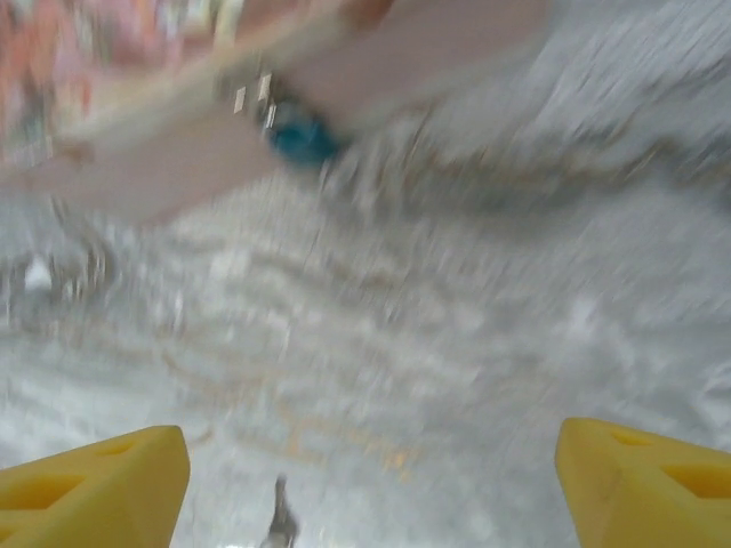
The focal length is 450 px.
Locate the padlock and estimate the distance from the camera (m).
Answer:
(303, 137), 0.193 m

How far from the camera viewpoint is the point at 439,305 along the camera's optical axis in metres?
0.20

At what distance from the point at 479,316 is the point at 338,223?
0.08 metres

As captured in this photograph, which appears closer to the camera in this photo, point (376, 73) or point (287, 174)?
point (376, 73)

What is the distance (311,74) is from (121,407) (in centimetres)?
19.8

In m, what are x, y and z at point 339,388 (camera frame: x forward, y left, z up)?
(0.209, 0.013, -0.053)

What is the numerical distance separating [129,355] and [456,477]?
18.2 cm

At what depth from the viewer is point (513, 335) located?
0.19 m

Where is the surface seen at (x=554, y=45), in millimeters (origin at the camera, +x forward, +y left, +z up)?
(205, -87, 107)

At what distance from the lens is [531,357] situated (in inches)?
7.41

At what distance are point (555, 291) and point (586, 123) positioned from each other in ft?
0.25

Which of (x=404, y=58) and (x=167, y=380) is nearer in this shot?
(x=404, y=58)

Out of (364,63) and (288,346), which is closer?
(364,63)

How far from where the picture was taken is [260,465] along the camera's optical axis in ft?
0.70

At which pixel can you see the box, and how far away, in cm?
(149, 127), 16.6 cm

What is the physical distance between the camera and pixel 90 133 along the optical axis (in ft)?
0.53

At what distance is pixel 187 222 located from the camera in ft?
0.81

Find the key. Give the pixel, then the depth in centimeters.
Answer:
(279, 522), 20.7 centimeters

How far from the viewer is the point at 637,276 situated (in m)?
0.18

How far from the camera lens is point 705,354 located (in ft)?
0.56
